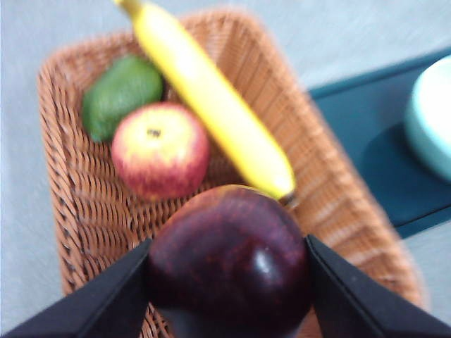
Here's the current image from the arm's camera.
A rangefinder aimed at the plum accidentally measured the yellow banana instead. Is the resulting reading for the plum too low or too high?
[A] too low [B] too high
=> B
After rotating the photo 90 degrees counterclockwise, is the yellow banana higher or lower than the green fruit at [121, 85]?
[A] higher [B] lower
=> A
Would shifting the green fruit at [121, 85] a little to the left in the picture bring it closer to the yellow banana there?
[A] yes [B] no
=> B
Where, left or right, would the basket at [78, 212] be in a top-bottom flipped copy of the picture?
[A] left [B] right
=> A
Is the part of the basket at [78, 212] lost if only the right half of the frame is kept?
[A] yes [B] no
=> A
